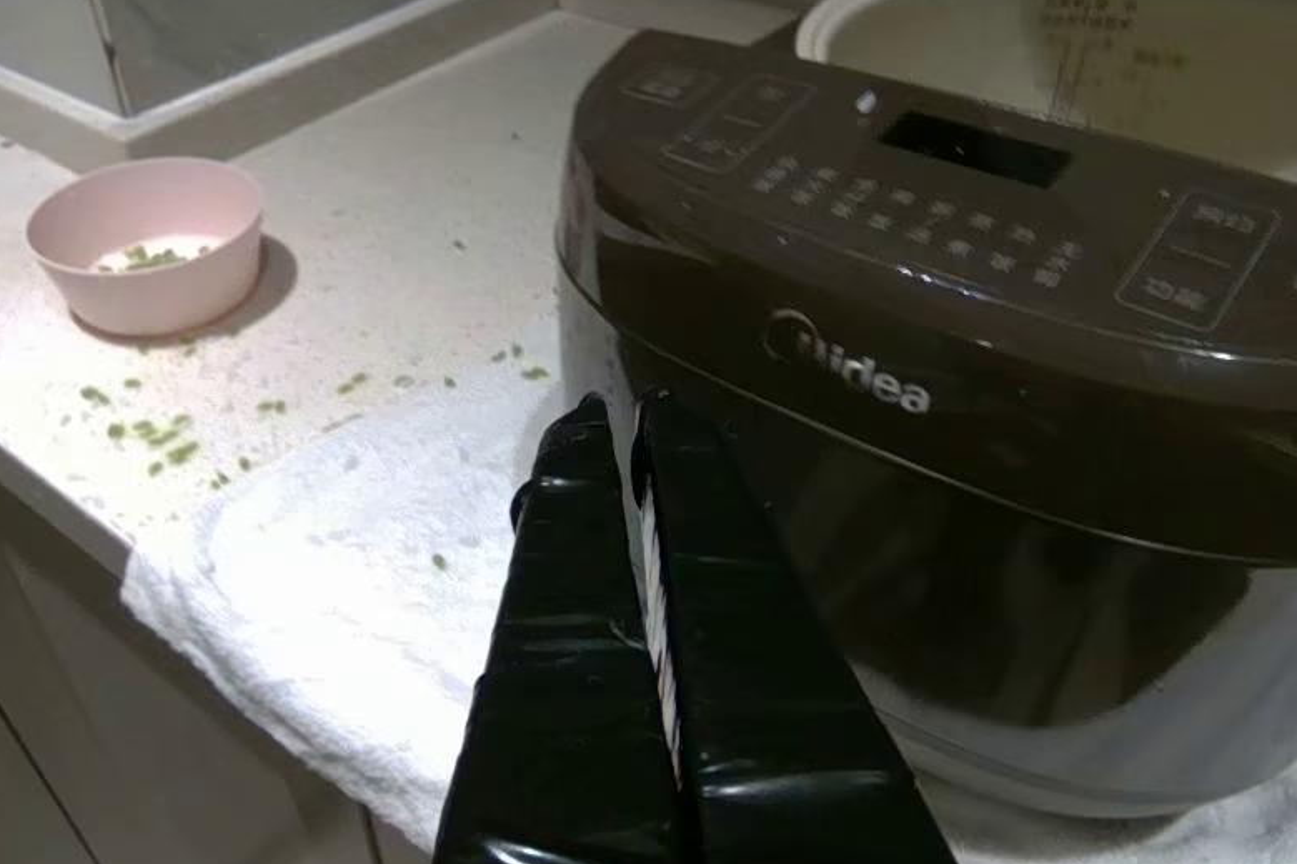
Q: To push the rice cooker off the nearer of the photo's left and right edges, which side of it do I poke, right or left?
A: Left.
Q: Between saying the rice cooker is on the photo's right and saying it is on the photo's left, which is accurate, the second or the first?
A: The first.
